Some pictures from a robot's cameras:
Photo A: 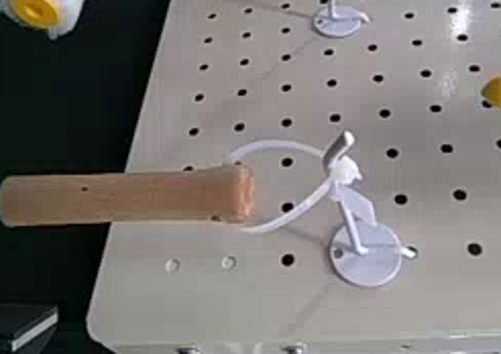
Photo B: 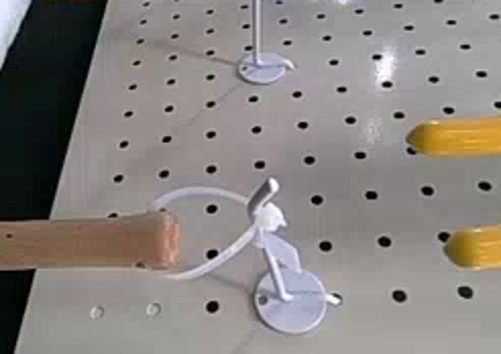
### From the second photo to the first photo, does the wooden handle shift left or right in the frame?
Right.

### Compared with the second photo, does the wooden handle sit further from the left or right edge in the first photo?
Left.

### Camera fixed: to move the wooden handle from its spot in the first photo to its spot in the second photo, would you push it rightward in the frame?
No.

